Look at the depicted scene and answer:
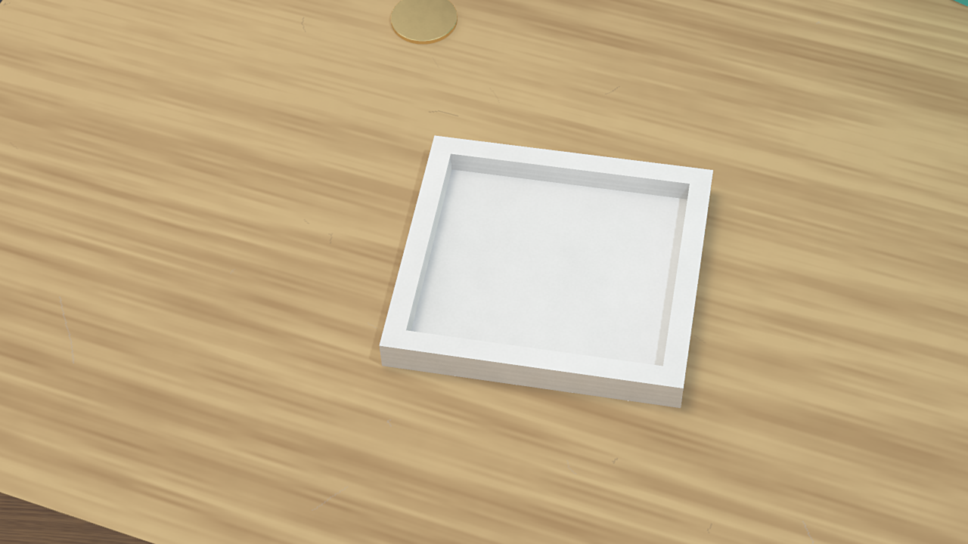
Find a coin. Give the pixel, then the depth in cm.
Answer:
(423, 20), 61.3 cm

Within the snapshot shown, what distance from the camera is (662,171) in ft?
1.830

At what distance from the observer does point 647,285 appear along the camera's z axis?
21.31 inches

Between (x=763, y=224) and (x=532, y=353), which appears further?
(x=763, y=224)

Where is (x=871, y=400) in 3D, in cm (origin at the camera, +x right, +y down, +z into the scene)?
(11.6, 3.9, 51.8)

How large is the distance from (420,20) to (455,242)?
101mm

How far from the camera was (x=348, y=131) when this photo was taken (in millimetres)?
586

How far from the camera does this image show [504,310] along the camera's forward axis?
0.537 meters

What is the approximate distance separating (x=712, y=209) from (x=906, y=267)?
0.064 m

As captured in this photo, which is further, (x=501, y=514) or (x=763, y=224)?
(x=763, y=224)

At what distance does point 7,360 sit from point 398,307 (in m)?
0.122

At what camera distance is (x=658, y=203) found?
0.560 meters

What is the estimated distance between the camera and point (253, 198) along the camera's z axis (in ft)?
1.869

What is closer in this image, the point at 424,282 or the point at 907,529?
the point at 907,529

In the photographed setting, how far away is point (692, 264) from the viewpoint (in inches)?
21.09

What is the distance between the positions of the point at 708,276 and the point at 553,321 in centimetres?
5.3

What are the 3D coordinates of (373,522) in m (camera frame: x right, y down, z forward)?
(-0.032, 0.072, 0.498)

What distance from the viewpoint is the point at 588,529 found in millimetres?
495
